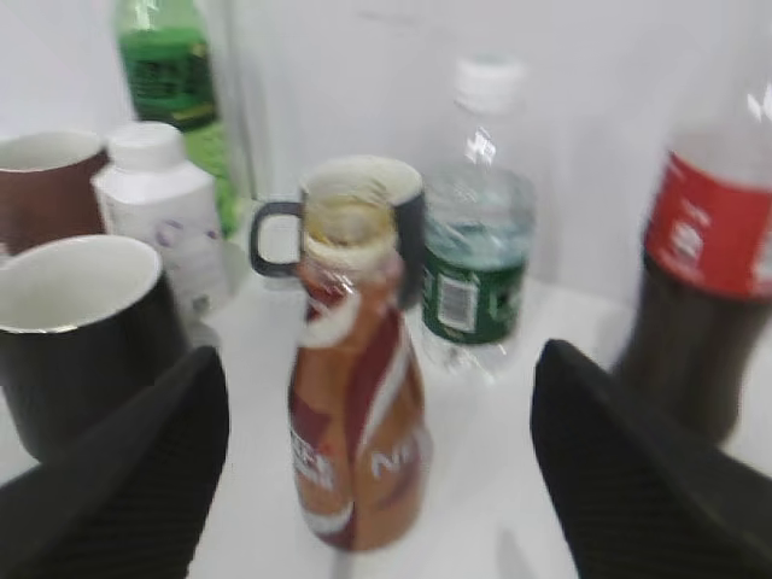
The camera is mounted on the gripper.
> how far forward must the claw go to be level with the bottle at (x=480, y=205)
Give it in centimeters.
18 centimeters
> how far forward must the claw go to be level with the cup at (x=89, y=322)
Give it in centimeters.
12 centimeters
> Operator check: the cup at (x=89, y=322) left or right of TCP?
Left
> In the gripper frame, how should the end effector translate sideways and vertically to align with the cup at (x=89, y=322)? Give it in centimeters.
12 centimeters to the left, 5 centimeters down
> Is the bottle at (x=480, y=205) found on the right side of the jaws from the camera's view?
Yes
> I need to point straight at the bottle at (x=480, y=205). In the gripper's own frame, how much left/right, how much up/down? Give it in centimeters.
5 centimeters to the right, 2 centimeters down
